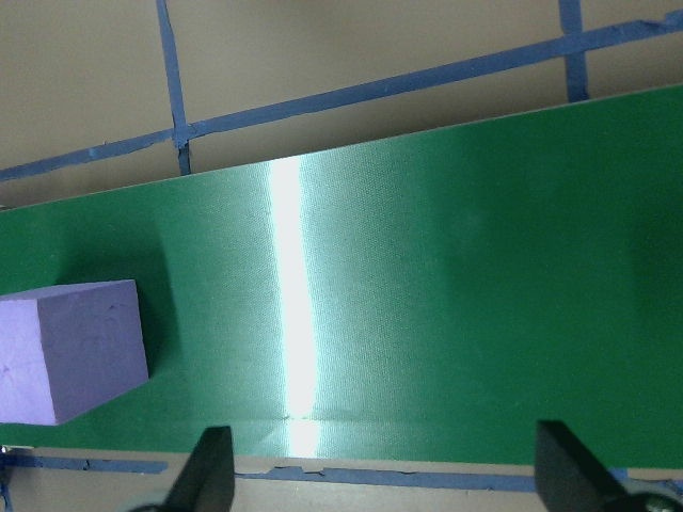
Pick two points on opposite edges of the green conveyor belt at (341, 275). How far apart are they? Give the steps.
Actual span ~ 14.7 cm
Opposite edges: (341, 149), (341, 458)
Span in pixels = 458 - 149 = 309 px
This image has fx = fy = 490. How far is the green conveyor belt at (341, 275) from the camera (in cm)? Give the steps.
Distance from the camera = focal length * actual span / span in pixels = 490 * 14.7 / 309 = 23.3 cm
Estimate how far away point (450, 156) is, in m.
0.209
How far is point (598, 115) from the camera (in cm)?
18.9
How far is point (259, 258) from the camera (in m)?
0.245
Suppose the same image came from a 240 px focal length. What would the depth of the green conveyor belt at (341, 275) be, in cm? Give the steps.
Distance from the camera = focal length * actual span / span in pixels = 240 * 14.7 / 309 = 11.4 cm
